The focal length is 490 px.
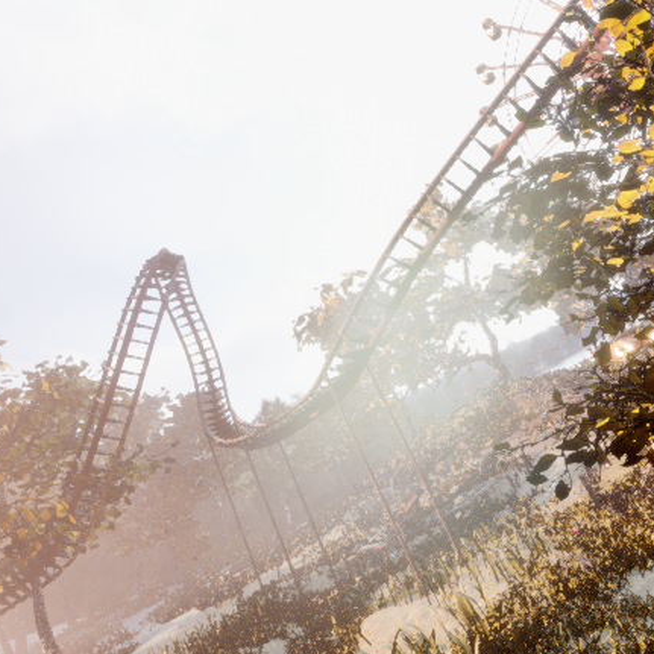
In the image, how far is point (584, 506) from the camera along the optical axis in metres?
19.2

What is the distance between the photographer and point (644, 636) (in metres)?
7.64

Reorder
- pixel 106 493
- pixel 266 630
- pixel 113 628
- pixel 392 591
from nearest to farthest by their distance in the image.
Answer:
pixel 392 591
pixel 266 630
pixel 106 493
pixel 113 628

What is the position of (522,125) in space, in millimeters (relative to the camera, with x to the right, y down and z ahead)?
(7284, -7502, 16540)

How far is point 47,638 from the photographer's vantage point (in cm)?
3074

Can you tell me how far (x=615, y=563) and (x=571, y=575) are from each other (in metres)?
1.46

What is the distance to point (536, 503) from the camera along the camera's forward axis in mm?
24383

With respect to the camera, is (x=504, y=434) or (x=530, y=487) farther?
(x=504, y=434)

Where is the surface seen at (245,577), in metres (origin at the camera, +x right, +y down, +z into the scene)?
(-6.72, 21.30, 46.34)

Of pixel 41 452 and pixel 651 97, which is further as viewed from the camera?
pixel 41 452

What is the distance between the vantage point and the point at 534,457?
3490 cm

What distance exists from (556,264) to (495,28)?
66.4 metres

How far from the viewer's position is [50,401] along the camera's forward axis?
33.5m

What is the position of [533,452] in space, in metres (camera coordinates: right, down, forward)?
(15.21, 8.87, 35.50)

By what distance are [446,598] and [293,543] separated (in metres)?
38.8

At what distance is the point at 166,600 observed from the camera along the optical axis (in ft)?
216

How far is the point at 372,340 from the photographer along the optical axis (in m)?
20.2

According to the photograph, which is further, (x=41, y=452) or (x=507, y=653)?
(x=41, y=452)

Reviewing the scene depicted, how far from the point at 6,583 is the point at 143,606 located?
182 feet

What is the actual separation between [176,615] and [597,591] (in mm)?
45586

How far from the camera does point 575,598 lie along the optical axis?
1179 cm

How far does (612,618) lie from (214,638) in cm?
2161

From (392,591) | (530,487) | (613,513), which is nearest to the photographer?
(613,513)
